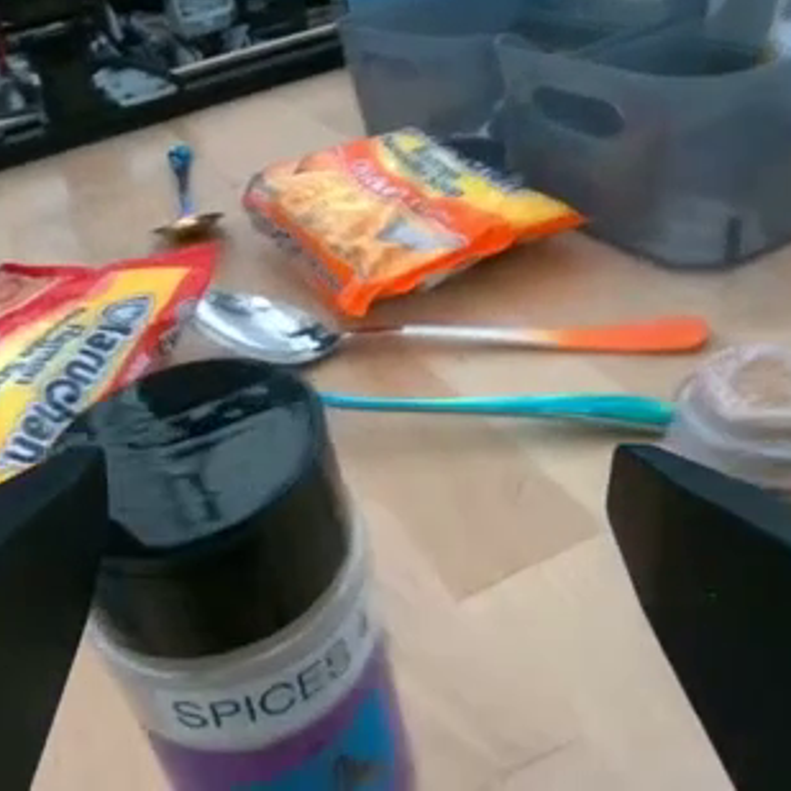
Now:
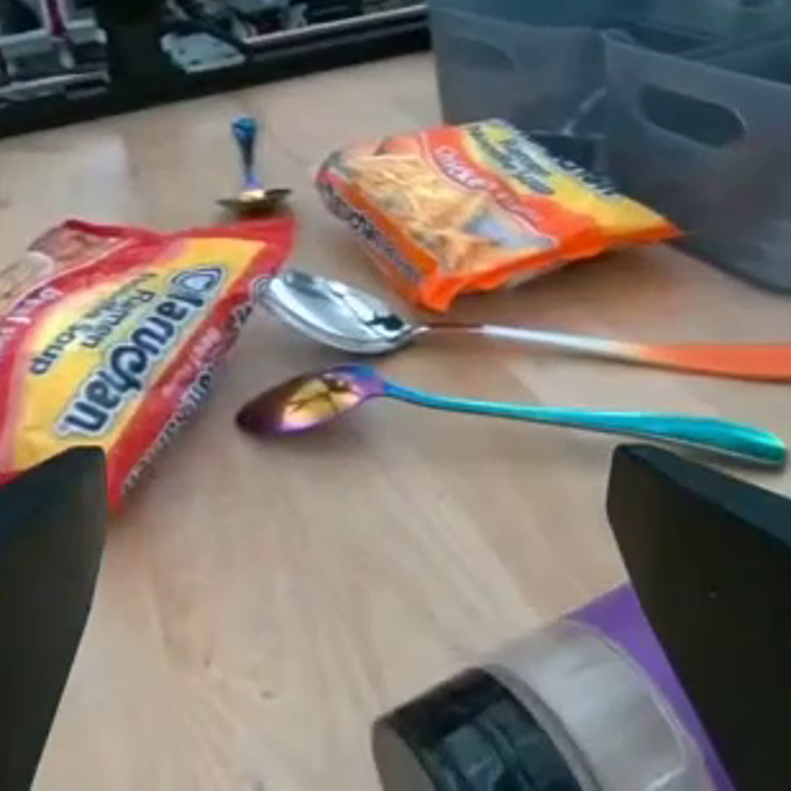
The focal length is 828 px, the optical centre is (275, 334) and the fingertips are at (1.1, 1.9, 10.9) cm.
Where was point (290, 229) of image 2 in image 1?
[215, 252]
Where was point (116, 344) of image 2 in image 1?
[49, 379]
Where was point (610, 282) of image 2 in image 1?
[524, 274]
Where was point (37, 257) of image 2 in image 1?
out of view
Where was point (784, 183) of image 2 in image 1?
[667, 167]
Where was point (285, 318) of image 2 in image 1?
[213, 338]
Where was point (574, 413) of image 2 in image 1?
[489, 401]
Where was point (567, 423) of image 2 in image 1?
[480, 411]
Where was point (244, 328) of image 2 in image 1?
[174, 351]
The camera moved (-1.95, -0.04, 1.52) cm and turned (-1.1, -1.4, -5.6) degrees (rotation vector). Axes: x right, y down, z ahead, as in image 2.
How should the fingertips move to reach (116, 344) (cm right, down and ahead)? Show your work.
Same point in image 1: (49, 379)
Lens distortion: small
Corrected for the turn = (49, 379) rotated by (1.1, 1.4, 5.6) degrees = (68, 342)
Parallax in x = 68 - 116 = -48 px
Pixels from centre = 68 - 275 = -207 px
Depth = (focal length * move right - pixels from centre * move ahead) / parallax = (828 * (-1.95) - (-207) * 1.52) / (-48) = (-1614.6 - (-314.64)) / (-48) = -1299.96 / (-48) = 27.1 cm
Right of the camera = (x - centre x) * depth / focal length = (116 - 275) * 27.1 / 828 = -5.2 cm
Down from the camera = (y - centre y) * depth / focal length = (344 - 334) * 27.1 / 828 = 0.3 cm
From the fingertips = (right, down, depth) - fingertips = (-5.2, 0.3, 27.1) - (1.1, 1.9, 10.9) = (-6.3, -1.6, 16.2) cm
Is that point where the fingertips would close? no
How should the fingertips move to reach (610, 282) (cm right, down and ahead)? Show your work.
Same point in image 1: (524, 274)
Lens distortion: small
Corrected for the turn = (524, 274) rotated by (1.1, 1.4, 5.6) degrees = (552, 283)
Parallax in x = 552 - 610 = -58 px
Pixels from centre = 552 - 275 = 277 px
Depth = (focal length * move right - pixels from centre * move ahead) / parallax = (828 * (-1.95) - 277 * 1.52) / (-58) = (-1614.6 - 421.04) / (-58) = -2035.64 / (-58) = 35.1 cm
Right of the camera = (x - centre x) * depth / focal length = (610 - 275) * 35.1 / 828 = 14.2 cm
Down from the camera = (y - centre y) * depth / focal length = (282 - 334) * 35.1 / 828 = -2.2 cm
From the fingertips = (right, down, depth) - fingertips = (14.2, -2.2, 35.1) - (1.1, 1.9, 10.9) = (13.1, -4.1, 24.2) cm
Is that point where the fingertips would close? no
